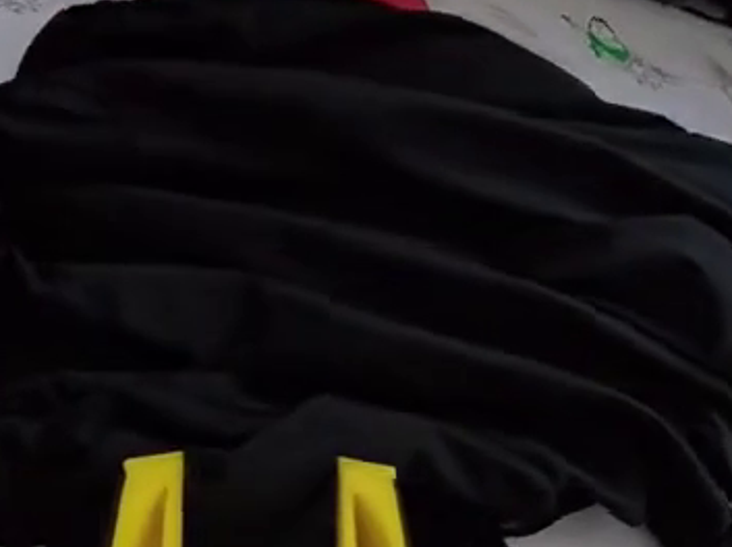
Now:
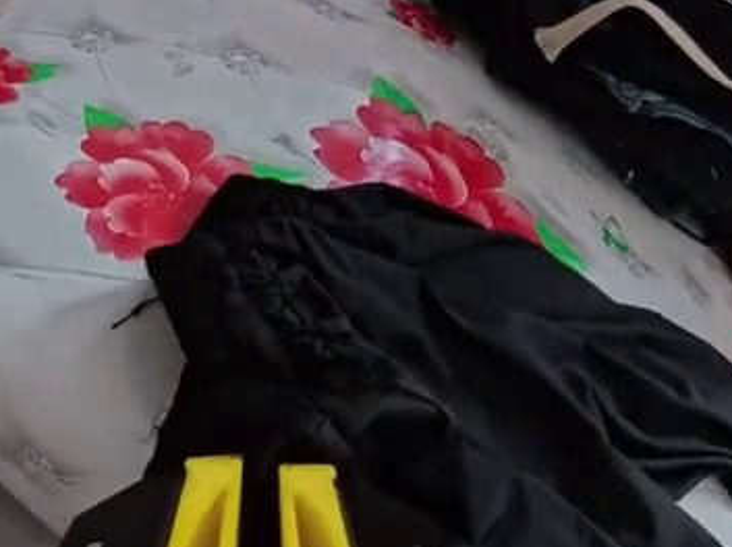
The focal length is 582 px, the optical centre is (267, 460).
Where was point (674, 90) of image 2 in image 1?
out of view
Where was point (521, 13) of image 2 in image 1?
out of view
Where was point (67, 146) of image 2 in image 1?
out of view
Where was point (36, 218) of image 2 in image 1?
out of view
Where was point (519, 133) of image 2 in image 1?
out of view
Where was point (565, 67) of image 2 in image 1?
out of view
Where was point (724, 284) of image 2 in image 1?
out of view
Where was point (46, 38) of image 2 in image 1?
out of view
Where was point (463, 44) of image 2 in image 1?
out of view
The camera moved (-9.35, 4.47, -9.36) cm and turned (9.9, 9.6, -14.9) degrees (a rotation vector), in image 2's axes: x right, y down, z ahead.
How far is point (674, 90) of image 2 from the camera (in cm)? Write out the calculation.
Same point in image 1: out of view, so can't triangulate
Depth ≈ 39.2 cm
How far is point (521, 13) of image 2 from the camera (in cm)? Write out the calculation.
Same point in image 1: out of view, so can't triangulate
Depth ≈ 40.4 cm
